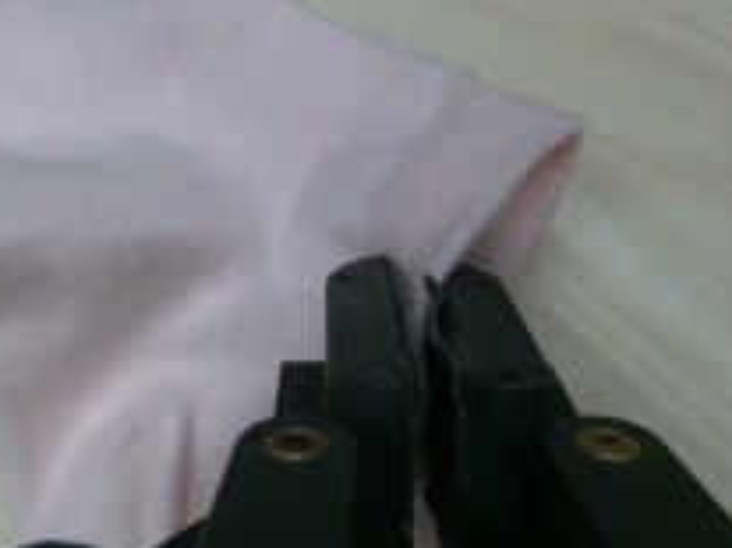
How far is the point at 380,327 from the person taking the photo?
0.273 feet

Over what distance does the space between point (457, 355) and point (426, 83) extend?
0.140 feet

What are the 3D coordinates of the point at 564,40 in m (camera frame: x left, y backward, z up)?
(-0.033, -0.130, 0.039)

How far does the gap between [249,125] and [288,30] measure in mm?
16

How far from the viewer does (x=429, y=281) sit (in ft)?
0.309

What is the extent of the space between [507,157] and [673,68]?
5.0 cm

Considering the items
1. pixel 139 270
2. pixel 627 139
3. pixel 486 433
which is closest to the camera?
pixel 486 433

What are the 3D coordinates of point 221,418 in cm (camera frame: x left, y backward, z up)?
(1.8, -9.4, -1.8)

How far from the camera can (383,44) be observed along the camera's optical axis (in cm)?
11.4

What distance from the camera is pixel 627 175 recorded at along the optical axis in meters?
0.123

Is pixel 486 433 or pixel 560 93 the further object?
pixel 560 93

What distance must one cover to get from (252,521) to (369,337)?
1.06 inches

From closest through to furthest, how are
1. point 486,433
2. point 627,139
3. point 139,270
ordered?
point 486,433, point 139,270, point 627,139

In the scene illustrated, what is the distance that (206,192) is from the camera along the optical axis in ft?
0.337

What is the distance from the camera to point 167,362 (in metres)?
0.097

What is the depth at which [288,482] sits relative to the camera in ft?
0.209

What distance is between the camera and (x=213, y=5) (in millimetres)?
115

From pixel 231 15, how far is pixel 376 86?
0.026 metres

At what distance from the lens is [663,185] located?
0.123m

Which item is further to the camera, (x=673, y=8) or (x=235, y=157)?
(x=673, y=8)

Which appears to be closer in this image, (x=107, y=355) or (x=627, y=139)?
(x=107, y=355)

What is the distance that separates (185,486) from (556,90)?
85mm

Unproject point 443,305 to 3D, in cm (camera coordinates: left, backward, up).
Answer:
(-0.9, -9.1, -0.4)
